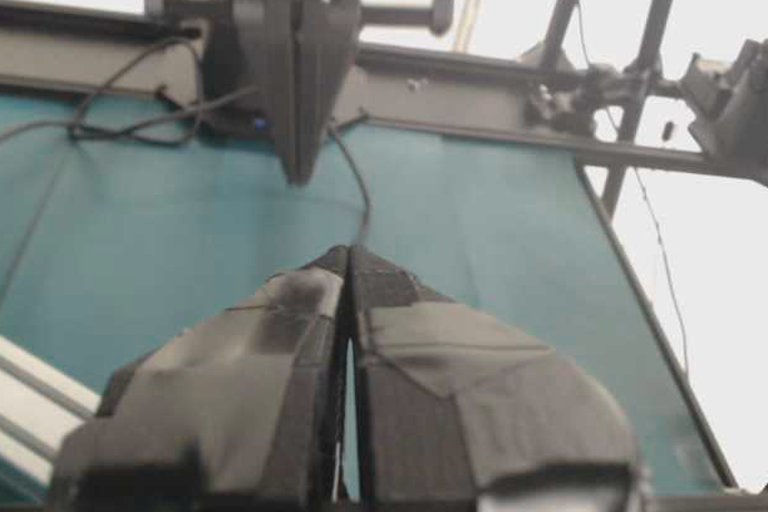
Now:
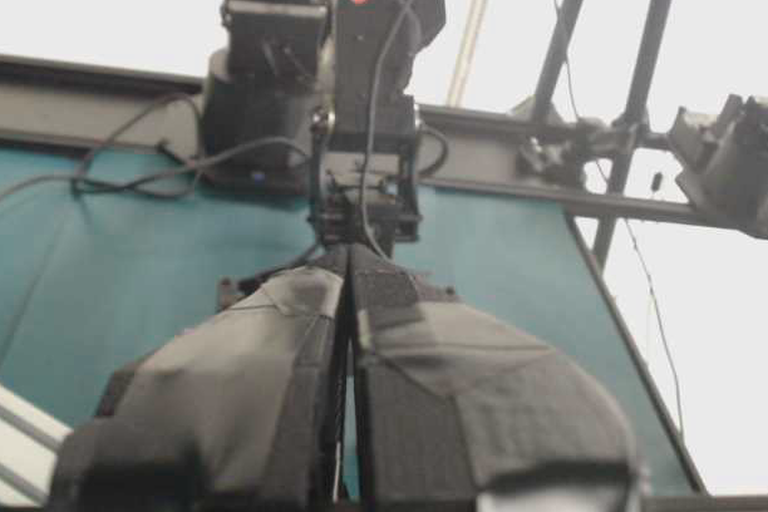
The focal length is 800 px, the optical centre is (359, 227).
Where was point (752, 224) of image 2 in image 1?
[766, 174]
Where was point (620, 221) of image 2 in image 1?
[630, 170]
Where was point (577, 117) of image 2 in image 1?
[588, 63]
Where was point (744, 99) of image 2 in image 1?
[760, 43]
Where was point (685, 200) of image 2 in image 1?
[697, 149]
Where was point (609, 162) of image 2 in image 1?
[620, 110]
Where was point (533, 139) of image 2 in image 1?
[543, 87]
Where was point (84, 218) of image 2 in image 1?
[81, 165]
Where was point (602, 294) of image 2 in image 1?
[612, 244]
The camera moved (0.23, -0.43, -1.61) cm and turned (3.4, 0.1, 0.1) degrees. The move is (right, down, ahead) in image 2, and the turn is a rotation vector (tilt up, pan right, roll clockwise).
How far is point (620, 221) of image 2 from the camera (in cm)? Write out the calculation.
In image 1: (630, 170)
Lens distortion: small
With the camera's turn undone = (630, 170) rotated by (-3.4, -0.1, -0.1) degrees = (628, 217)
Disparity in x = 628 - 620 = 8 px, too small to triangulate
Estimated depth ≈ 79.5 cm
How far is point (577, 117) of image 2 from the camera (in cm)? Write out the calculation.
In image 1: (588, 63)
Lens distortion: small
With the camera's turn undone = (588, 63) rotated by (-3.4, -0.1, -0.1) degrees = (584, 112)
Disparity in x = 584 - 577 = 7 px, too small to triangulate
Estimated depth ≈ 87.8 cm
